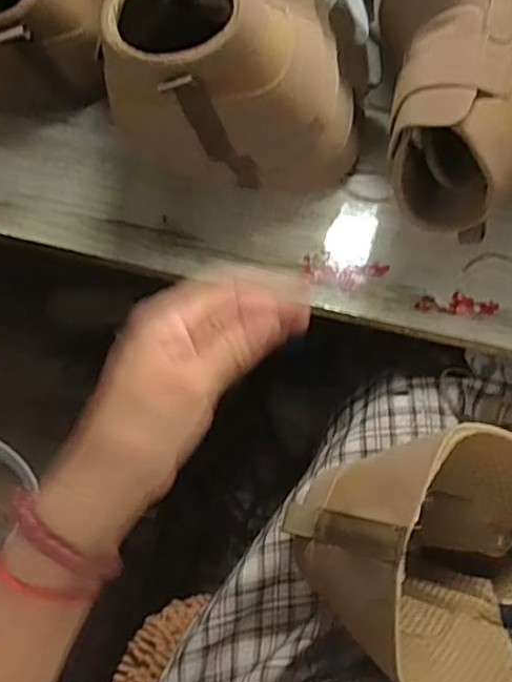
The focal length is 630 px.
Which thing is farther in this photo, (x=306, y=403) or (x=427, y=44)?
(x=306, y=403)

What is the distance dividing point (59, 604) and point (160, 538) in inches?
27.54

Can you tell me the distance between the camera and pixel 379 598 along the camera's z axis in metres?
0.339

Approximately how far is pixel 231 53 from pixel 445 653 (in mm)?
393

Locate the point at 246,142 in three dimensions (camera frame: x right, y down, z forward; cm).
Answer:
(-0.6, -14.2, 46.4)

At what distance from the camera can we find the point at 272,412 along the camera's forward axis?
1.053 m

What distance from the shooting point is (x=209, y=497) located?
1.008 metres

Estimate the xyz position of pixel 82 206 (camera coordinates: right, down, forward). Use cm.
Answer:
(-15.4, -12.0, 58.9)

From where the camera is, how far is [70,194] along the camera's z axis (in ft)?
1.964

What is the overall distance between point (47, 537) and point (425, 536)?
0.266 m

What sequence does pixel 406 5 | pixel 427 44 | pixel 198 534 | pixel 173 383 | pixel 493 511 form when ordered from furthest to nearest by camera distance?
pixel 198 534 → pixel 406 5 → pixel 427 44 → pixel 493 511 → pixel 173 383

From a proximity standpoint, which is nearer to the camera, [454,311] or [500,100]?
[500,100]

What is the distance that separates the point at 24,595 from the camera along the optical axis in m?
0.291

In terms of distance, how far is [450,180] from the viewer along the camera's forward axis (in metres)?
0.517

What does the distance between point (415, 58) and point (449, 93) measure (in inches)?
2.21

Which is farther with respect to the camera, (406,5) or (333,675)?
(406,5)

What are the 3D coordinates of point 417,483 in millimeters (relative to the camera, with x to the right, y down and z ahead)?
(93, 82, 352)

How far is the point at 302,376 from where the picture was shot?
106.3 centimetres

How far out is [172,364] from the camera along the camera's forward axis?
11.35 inches

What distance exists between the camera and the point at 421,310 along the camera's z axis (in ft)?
1.694

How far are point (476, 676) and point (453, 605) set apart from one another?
2.05 inches

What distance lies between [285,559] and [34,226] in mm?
357

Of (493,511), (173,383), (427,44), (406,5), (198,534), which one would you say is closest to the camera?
(173,383)
